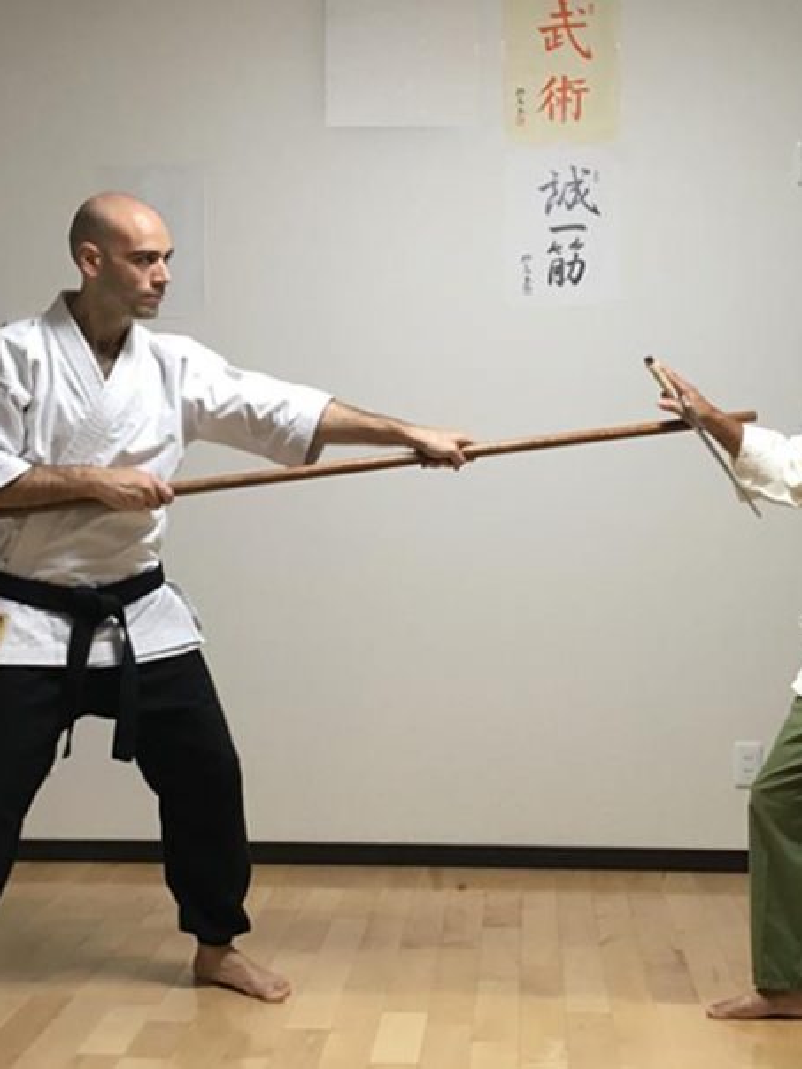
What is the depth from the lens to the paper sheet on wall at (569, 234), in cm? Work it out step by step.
Edge pixels: (562, 148), (562, 303)
Physical span across the view ≈ 38.4 cm
Span in the image = 303 - 148 = 155 px
Focal length ≈ 1760 px
Distance from the camera = focal length · physical span / span in the image = 1760 · 38.4 / 155 = 436.0 cm
